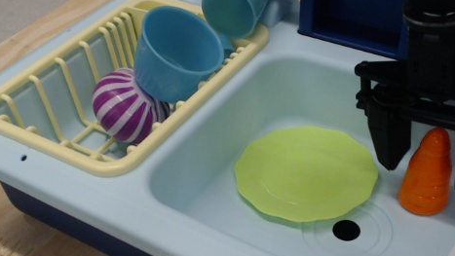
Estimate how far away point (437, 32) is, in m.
0.30
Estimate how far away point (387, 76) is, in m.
0.34
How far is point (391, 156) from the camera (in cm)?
37.6
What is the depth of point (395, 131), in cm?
36.9
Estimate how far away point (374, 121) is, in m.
0.36
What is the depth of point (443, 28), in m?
0.29
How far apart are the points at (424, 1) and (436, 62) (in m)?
0.03
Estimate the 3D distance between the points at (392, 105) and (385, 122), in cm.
1.1
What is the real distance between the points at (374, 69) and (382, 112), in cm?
2.6
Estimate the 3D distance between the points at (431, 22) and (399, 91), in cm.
7.4
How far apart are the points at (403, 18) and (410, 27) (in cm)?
0.8
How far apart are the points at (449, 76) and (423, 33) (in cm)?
2.7
